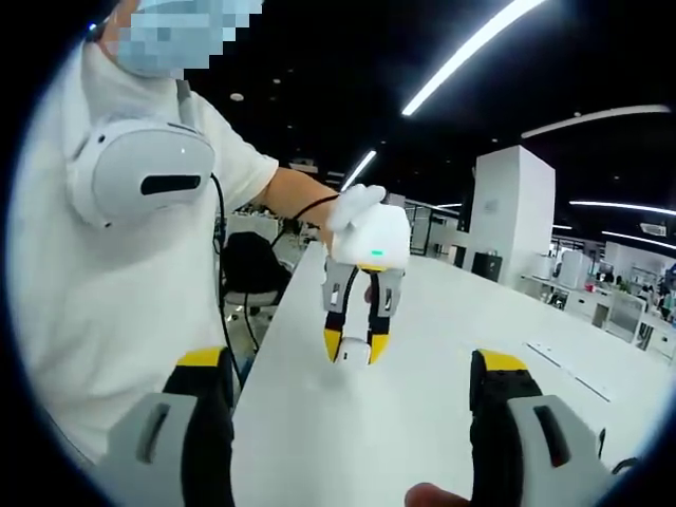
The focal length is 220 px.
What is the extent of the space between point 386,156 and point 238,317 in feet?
13.919

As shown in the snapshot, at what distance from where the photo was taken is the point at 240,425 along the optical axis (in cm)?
15.0

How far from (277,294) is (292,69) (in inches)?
106.29

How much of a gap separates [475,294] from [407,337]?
0.609 metres

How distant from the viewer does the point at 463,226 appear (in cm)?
370.9

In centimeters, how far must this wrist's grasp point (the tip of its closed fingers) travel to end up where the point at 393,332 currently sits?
32.2

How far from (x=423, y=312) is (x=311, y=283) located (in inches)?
13.39

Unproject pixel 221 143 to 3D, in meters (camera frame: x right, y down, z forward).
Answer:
(-0.213, -0.187, 0.289)

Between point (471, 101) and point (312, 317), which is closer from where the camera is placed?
point (312, 317)

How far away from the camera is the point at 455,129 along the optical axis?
279.3 cm

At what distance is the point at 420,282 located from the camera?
0.927 m

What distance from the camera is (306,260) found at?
3.290 ft

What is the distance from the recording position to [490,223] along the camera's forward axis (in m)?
2.892

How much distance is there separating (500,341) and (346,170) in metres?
5.522

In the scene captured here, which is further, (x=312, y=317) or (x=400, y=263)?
(x=312, y=317)

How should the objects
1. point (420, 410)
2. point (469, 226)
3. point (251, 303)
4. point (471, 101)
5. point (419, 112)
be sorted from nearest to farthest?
point (420, 410) < point (251, 303) < point (471, 101) < point (419, 112) < point (469, 226)

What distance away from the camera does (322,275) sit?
80.1 centimetres

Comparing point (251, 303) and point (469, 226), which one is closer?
point (251, 303)

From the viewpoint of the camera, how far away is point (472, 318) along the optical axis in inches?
21.57

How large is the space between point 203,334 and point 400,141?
4.229 meters

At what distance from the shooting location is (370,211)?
19.0 cm

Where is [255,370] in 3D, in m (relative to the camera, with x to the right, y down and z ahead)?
(-0.122, 0.147, 0.242)

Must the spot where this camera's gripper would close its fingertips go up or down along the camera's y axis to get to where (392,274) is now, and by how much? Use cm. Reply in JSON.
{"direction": "up", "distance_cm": 3.6}

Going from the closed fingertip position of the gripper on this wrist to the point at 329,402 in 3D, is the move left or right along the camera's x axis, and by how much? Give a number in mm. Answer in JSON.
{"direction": "left", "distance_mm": 35}

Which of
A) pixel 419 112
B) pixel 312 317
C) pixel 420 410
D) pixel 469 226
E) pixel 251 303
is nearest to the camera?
pixel 420 410

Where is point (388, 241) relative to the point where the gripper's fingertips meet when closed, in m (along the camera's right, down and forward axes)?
(0.021, -0.068, 0.058)

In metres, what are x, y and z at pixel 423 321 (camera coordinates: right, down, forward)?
(0.174, 0.156, 0.499)
